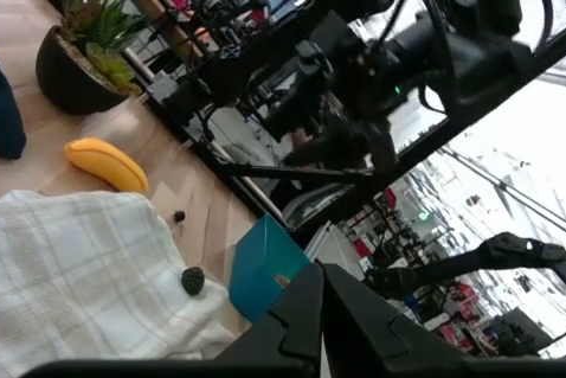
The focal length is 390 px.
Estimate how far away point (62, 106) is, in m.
0.443
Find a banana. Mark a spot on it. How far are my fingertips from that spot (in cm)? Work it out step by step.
Where the fingertips would meet: pixel (328, 284), depth ≈ 11.0 cm
Banana: pixel (109, 164), depth ≈ 40.3 cm
Forward = object depth − fingertip depth = 40.3 − 11.0 = 29.3 cm
Right of the fingertips ≈ -20.3 cm
Down from the fingertips ≈ -7.5 cm
Total distance = √(forward² + right² + down²) = √(29.3² + (-20.3)² + (-7.5)²) = 36.4 cm
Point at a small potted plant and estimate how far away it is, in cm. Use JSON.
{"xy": [78, 59], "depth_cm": 41.8}
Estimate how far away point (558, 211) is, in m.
3.833
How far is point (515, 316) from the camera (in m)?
3.480
